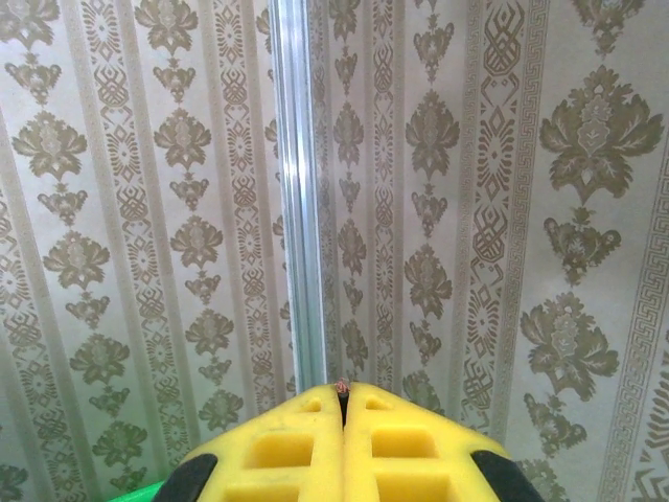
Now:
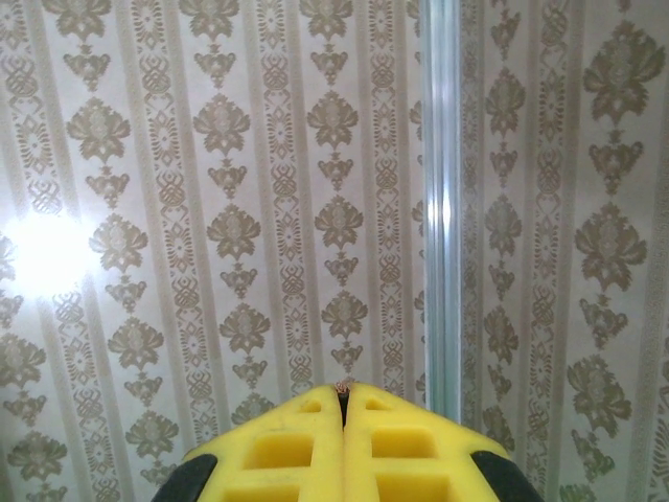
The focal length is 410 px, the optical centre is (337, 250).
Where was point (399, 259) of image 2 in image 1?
[254, 182]
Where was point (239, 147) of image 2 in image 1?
[48, 41]
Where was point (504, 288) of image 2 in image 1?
[352, 199]
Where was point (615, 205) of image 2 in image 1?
[434, 92]
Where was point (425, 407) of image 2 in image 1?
[291, 335]
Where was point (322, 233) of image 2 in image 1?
[164, 151]
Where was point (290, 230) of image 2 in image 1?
[125, 146]
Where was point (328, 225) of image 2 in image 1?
[171, 142]
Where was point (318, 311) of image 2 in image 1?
[166, 238]
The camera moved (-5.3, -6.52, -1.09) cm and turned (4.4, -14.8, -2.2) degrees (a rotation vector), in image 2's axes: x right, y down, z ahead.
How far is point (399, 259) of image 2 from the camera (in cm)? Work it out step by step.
Match in image 1: (254, 182)
Lens distortion: small
With the camera's turn undone = (254, 182) rotated by (-4.4, 14.8, 2.2) degrees = (363, 214)
Disparity in y = 214 - 259 = -45 px
Pixels from centre = 214 - 250 = -36 px
Depth = (focal length · move down - pixels from centre · move ahead) / disparity = (410 · (-6.52) - (-36) · (-1.09)) / (-45) = (-2673.2 - 39.24) / (-45) = -2712.44 / (-45) = 60.3 cm
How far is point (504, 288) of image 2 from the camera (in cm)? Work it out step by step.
Match in image 1: (352, 199)
Lens distortion: small
With the camera's turn undone = (352, 199) rotated by (-4.4, 14.8, 2.2) degrees = (463, 232)
Disparity in y = 232 - 288 = -56 px
Pixels from centre = 232 - 250 = -18 px
Depth = (focal length · move down - pixels from centre · move ahead) / disparity = (410 · (-6.52) - (-18) · (-1.09)) / (-56) = (-2673.2 - 19.62) / (-56) = -2692.82 / (-56) = 48.1 cm
